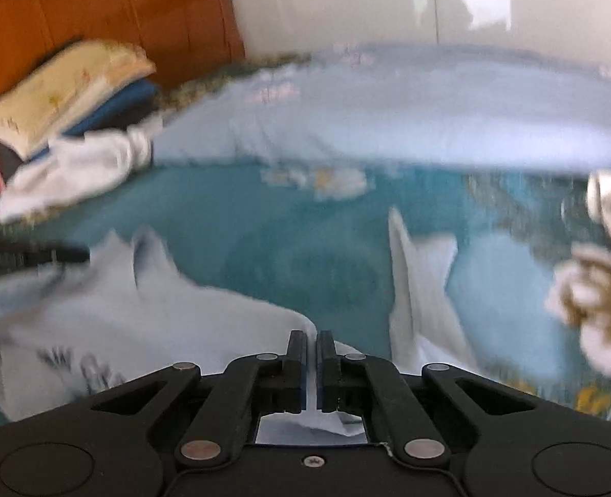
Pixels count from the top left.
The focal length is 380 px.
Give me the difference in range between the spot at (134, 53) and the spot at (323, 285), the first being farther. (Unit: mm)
About 521 mm.

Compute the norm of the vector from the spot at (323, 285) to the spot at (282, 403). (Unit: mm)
About 229 mm.

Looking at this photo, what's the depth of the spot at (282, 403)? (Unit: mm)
About 91 mm.

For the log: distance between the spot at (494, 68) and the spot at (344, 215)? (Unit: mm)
About 709 mm.

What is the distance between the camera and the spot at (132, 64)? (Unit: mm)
About 824 mm.

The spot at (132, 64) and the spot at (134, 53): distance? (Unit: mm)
About 46 mm.

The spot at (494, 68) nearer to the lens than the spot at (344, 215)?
No.

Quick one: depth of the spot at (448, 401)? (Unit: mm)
About 70 mm.

